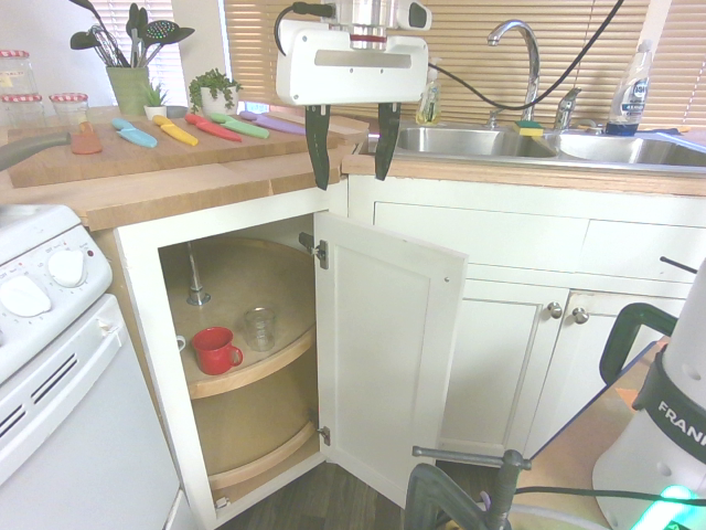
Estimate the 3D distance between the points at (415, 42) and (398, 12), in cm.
5.3
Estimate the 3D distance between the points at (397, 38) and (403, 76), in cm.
4.7
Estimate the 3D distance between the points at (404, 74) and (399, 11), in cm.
7.5
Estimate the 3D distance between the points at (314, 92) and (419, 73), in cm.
15.4
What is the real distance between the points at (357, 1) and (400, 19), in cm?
5.7
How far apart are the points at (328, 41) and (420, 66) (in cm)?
13.8
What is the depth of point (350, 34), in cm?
45.8
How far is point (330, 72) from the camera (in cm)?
46.0
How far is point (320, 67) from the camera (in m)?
0.452
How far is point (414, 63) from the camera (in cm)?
52.3
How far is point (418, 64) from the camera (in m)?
0.527
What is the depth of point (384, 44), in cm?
47.7
